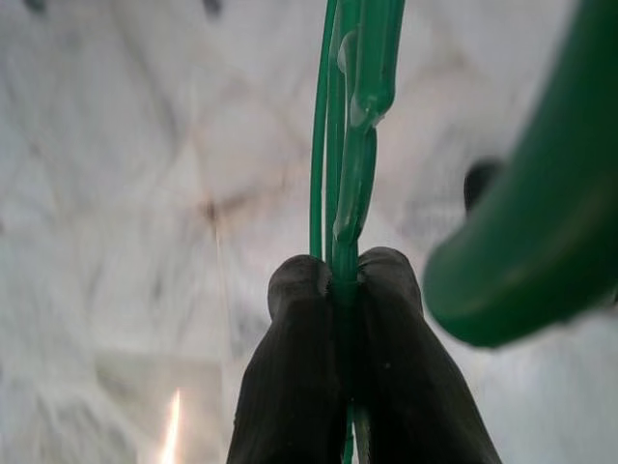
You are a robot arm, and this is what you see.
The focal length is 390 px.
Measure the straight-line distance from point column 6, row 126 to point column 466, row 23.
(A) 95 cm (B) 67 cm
(A) 95 cm
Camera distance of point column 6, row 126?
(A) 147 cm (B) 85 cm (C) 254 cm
(B) 85 cm
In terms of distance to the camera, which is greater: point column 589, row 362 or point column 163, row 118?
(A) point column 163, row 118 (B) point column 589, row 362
(A) point column 163, row 118
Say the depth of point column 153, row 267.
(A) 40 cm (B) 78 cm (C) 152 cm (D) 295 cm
(B) 78 cm
